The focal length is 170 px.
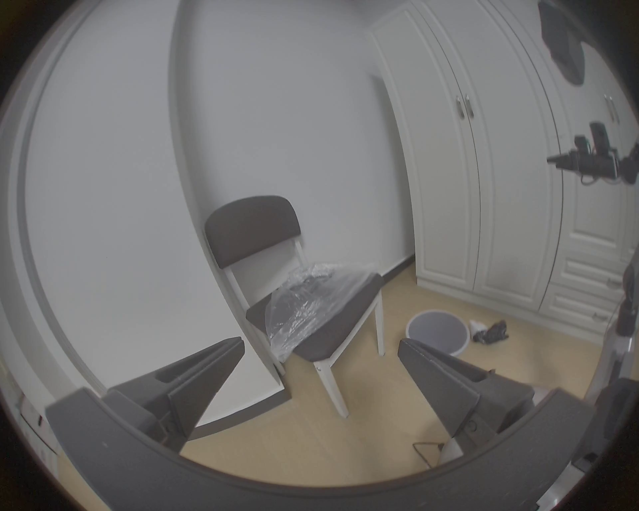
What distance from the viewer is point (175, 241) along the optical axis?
34.8 centimetres

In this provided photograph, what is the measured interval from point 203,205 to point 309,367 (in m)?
0.875

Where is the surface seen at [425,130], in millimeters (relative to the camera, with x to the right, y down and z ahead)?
(545, -648, 671)

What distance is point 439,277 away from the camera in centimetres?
94.8

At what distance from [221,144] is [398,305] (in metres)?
1.275

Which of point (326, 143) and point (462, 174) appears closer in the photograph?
point (462, 174)

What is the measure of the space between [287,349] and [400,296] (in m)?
0.973

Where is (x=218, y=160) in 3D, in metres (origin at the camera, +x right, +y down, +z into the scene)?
(-0.411, -0.389, 0.577)

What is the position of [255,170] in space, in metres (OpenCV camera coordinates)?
(-0.277, -0.367, 0.666)

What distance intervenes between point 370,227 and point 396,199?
0.359 meters

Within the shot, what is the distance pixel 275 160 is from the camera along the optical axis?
0.701 meters

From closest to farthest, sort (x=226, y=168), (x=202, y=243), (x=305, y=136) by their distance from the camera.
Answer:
1. (x=202, y=243)
2. (x=226, y=168)
3. (x=305, y=136)

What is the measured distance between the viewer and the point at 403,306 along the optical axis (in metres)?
0.991

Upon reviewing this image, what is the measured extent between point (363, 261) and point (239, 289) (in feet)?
2.553

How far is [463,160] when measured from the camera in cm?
59.0

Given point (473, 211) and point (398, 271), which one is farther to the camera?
point (398, 271)

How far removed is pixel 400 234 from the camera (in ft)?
4.192

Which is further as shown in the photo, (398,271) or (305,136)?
(398,271)

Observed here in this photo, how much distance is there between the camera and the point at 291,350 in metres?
0.353

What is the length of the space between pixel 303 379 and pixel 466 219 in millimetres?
1122

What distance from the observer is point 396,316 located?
93.8 centimetres

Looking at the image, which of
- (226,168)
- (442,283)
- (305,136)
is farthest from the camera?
(442,283)

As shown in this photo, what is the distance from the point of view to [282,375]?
2.405 ft
